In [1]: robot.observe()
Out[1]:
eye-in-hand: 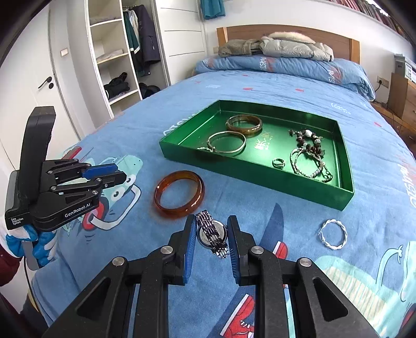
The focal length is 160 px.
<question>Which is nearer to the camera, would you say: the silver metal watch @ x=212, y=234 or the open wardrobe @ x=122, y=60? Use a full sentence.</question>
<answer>Comparing how far the silver metal watch @ x=212, y=234 and the open wardrobe @ x=122, y=60 are from the camera, the nearer is the silver metal watch.</answer>
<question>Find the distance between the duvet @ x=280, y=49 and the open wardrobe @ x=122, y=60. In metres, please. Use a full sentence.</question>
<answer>Measured point to point, the duvet @ x=280, y=49 and the open wardrobe @ x=122, y=60 are 1.327 m apart.</answer>
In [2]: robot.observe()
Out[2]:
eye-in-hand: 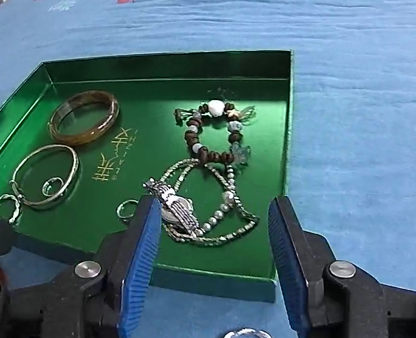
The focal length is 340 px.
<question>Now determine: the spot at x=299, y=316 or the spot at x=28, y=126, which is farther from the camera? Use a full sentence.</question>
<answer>Of the two, the spot at x=299, y=316 and the spot at x=28, y=126, the farther is the spot at x=28, y=126.</answer>
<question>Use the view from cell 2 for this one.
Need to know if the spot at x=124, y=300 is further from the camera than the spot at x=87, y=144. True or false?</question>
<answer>False.</answer>
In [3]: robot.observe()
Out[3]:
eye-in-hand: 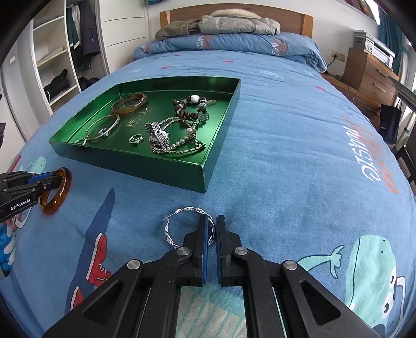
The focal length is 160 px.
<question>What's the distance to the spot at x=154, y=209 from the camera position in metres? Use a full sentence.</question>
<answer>The estimated depth of the spot at x=154, y=209 from the camera is 0.128 m.</answer>
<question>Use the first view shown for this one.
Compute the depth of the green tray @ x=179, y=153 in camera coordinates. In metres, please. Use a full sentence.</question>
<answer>Along the camera's viewing axis, the green tray @ x=179, y=153 is 0.253 m out.</answer>
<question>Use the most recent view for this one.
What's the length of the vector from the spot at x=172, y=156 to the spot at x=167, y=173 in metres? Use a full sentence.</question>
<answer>The distance separating the spot at x=172, y=156 and the spot at x=167, y=173 is roughly 0.039 m.</answer>
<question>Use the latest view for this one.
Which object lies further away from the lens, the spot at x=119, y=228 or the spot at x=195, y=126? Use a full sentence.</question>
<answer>Of the spot at x=119, y=228 and the spot at x=195, y=126, the one farther from the camera is the spot at x=195, y=126.</answer>
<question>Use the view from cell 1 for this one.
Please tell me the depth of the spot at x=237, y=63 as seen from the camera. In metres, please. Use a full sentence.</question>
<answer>Looking through the camera, the spot at x=237, y=63 is about 1.075 m away.</answer>
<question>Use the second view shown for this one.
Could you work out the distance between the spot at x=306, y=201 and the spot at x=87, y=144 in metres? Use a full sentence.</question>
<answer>The vector from the spot at x=306, y=201 to the spot at x=87, y=144 has a length of 0.199 m.</answer>
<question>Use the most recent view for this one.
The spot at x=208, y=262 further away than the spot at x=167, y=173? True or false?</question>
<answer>False.</answer>
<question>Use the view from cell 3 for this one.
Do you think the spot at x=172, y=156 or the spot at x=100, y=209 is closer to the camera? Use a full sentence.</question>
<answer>Of the two, the spot at x=172, y=156 and the spot at x=100, y=209, the one nearest the camera is the spot at x=100, y=209.</answer>
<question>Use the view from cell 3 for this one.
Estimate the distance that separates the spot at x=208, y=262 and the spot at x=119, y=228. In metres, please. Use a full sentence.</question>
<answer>As the crow flies, the spot at x=208, y=262 to the spot at x=119, y=228 is 0.080 m.</answer>
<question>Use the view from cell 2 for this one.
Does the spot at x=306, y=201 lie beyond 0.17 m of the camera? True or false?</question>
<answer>True.</answer>
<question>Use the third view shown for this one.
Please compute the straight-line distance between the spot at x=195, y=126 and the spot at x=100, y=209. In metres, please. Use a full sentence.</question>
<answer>The real-world distance between the spot at x=195, y=126 and the spot at x=100, y=209 is approximately 0.145 m.</answer>
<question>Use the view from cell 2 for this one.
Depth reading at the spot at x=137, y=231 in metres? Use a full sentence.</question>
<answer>Judging by eye, the spot at x=137, y=231 is 0.100 m from the camera.</answer>
